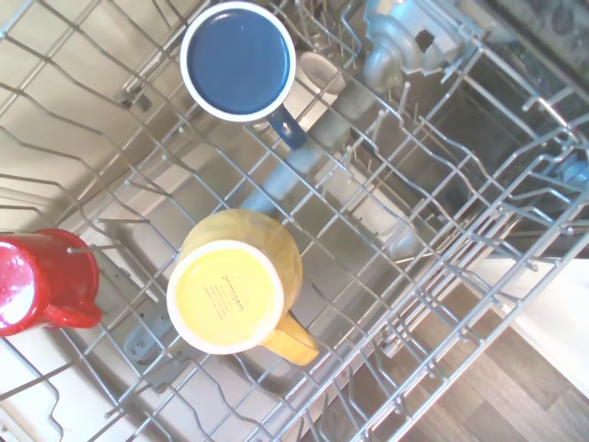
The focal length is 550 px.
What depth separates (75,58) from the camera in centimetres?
45.0

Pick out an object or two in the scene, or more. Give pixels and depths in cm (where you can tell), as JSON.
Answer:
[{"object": "red mug", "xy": [41, 284]}, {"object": "yellow mug", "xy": [236, 285], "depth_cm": 37.4}, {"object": "navy blue mug", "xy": [240, 63]}]

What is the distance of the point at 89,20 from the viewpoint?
0.43 metres

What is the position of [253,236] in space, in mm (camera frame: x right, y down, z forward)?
(-35, 9, 389)

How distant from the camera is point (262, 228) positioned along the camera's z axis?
0.41 m

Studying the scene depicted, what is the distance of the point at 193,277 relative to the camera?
37.4 centimetres

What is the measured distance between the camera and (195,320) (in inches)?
14.72

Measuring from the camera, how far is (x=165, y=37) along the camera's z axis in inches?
20.26

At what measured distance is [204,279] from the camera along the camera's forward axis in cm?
37.4

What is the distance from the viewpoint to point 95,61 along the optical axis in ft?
1.55
